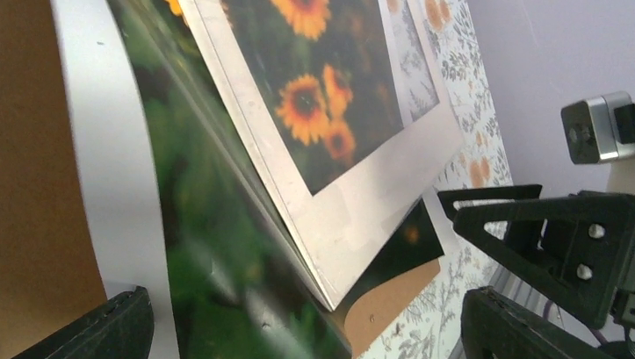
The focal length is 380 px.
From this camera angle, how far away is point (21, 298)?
0.111 meters

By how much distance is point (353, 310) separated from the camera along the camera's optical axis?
0.233 meters

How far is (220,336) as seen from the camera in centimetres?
10.9

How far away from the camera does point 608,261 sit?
0.189m

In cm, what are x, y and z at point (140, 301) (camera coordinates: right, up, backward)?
(-4.2, -2.9, -8.8)

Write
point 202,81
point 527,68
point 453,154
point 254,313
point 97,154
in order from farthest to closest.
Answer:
point 527,68 → point 453,154 → point 202,81 → point 254,313 → point 97,154

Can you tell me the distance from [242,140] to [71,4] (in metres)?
0.106

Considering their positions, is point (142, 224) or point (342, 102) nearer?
point (142, 224)

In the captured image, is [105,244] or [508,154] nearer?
[105,244]

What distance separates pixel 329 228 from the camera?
222mm

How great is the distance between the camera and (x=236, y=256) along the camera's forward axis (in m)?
0.111

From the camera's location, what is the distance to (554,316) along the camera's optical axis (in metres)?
0.511

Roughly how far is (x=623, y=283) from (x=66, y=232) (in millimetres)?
243

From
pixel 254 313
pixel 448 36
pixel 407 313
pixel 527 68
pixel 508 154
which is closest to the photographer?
pixel 254 313

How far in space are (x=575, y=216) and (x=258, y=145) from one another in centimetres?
16.3

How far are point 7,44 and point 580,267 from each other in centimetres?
25.9

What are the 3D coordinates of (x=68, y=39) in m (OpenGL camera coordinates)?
(-0.056, 0.031, -0.081)

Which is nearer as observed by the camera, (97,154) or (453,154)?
(97,154)

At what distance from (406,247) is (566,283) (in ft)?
0.362

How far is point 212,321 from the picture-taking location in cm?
10.7

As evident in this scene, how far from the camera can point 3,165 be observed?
0.112 meters

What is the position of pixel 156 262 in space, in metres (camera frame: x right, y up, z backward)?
(-0.041, -0.021, -0.094)

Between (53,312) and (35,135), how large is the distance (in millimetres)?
58
